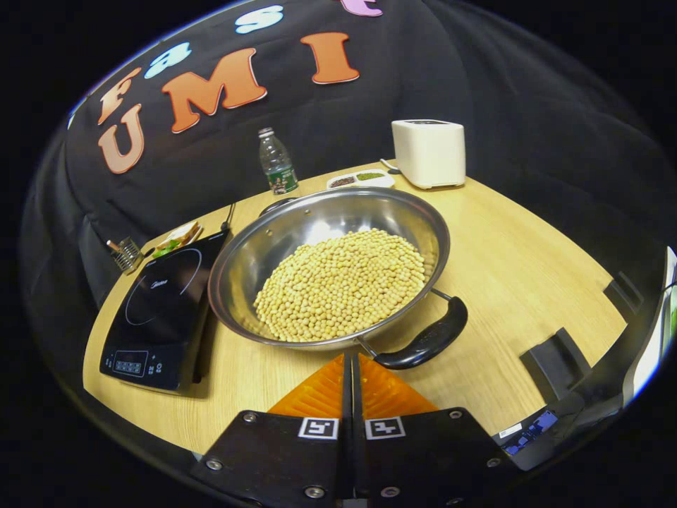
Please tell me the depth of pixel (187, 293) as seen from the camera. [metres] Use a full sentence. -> From the viewpoint of this photo, pixel (187, 293) is 0.236 m away.
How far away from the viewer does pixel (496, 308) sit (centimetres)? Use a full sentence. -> Looking through the camera, pixel (496, 308) is about 17.3 cm away.
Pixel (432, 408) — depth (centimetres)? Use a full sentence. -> The z-distance from the camera to pixel (432, 408) is 7.1 cm.
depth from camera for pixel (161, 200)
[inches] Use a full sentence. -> From the lens, pixel (161, 200) is about 24.3 in away.
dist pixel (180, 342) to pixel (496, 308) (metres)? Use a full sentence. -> The real-world distance between pixel (180, 342) and pixel (496, 308) is approximately 0.317 m.
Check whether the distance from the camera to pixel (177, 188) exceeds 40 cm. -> yes
